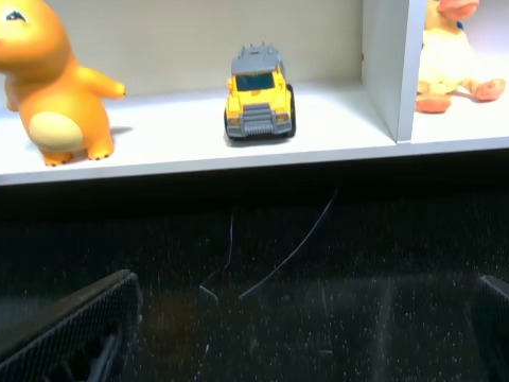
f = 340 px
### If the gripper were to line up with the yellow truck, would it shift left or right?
left

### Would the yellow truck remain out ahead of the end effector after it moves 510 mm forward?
no

